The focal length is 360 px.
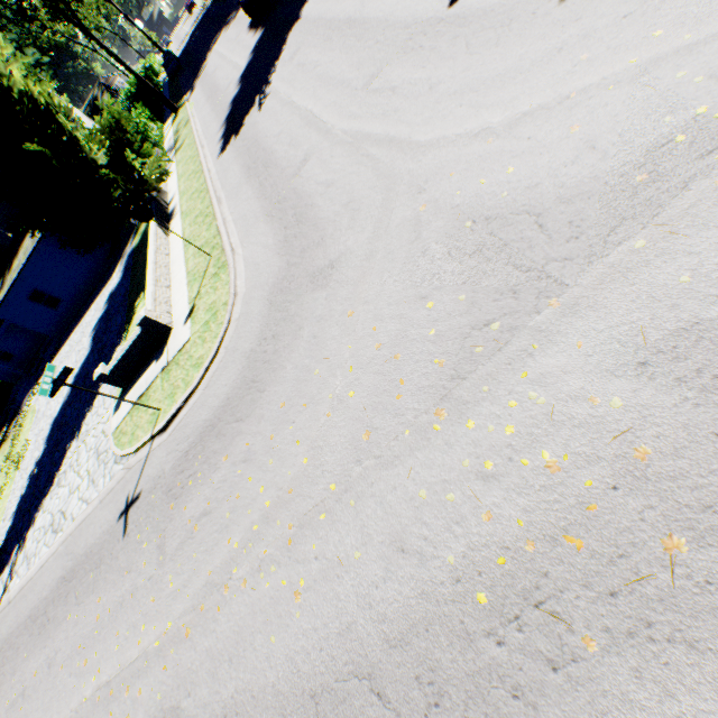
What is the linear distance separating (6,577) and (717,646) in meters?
18.4

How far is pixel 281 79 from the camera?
1422 cm

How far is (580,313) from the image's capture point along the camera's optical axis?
3.76 meters

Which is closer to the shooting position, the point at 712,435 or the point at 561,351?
the point at 712,435

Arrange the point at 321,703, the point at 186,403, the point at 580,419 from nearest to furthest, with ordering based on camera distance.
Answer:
the point at 580,419, the point at 321,703, the point at 186,403

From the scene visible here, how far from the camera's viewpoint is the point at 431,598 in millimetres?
3635

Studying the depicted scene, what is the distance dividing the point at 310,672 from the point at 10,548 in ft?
51.6

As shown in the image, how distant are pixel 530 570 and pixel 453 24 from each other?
9899 mm

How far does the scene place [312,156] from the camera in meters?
9.53

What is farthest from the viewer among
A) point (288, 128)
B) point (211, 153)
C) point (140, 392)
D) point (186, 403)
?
point (211, 153)

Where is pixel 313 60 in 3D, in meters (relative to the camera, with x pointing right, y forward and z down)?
(-1.59, 12.54, -10.44)

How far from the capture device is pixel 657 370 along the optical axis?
3.17 meters

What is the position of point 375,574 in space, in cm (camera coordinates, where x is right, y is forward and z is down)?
(19, 410, 246)

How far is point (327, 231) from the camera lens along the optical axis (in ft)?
24.9

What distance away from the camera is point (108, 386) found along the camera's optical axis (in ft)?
43.8

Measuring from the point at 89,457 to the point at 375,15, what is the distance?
16144 mm

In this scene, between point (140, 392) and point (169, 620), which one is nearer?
point (169, 620)

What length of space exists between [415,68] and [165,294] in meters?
9.76

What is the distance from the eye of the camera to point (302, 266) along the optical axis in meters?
7.68

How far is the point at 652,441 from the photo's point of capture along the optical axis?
3012 millimetres

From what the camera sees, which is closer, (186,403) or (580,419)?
(580,419)

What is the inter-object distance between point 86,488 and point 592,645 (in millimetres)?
12764

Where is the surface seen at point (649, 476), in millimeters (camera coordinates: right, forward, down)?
(2379, 2945, 962)
